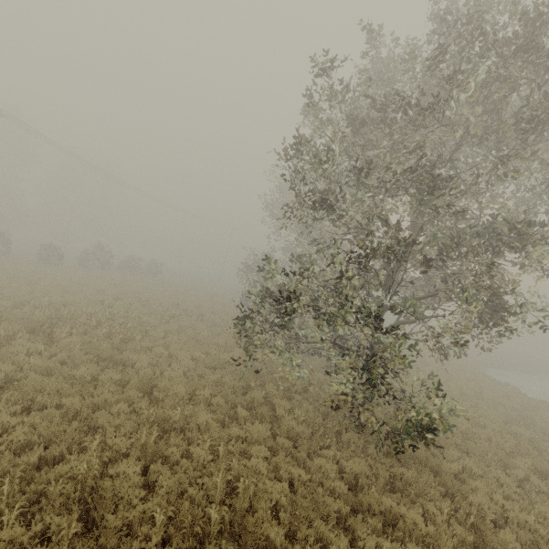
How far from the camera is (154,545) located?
4523 mm

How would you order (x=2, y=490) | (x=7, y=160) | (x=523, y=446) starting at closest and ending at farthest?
(x=2, y=490)
(x=523, y=446)
(x=7, y=160)

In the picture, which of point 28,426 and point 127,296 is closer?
point 28,426

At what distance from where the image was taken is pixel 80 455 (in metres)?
5.85

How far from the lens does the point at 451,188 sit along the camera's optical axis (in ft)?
21.9

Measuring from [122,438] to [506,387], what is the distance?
26786 mm

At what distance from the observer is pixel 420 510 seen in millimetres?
6555

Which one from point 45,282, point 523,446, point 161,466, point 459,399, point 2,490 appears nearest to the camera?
point 2,490

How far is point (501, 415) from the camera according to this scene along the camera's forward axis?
14477 mm

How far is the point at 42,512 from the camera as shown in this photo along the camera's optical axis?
15.1 feet

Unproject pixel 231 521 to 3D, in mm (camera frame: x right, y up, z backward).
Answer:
(-807, -4651, -5446)

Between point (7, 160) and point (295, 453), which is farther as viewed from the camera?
point (7, 160)

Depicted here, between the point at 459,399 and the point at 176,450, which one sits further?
the point at 459,399

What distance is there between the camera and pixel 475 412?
14.2 m

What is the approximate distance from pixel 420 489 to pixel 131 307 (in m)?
17.2

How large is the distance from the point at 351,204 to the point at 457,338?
508 centimetres

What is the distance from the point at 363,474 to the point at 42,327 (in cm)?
1283

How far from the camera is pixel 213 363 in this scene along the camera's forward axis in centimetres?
1272

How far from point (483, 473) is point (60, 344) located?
14947 mm

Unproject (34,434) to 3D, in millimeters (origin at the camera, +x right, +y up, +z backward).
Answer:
(-5282, -3521, -6422)

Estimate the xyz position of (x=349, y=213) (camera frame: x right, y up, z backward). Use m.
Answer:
(1.90, 1.55, -7.43)
